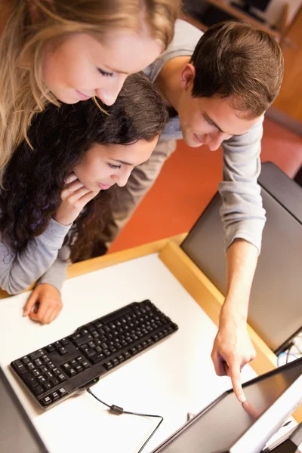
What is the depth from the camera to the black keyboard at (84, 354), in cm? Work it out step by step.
Edges: (26, 387), (166, 316)
Actual size across the line of sight ~ 30.3 cm
Size in pixels = sqrt((166 - 26)**2 + (387 - 316)**2) = 157 px
Focal length ~ 410 px
Depth = focal length * actual size / size in pixels = 410 * 30.3 / 157 = 79.1 cm
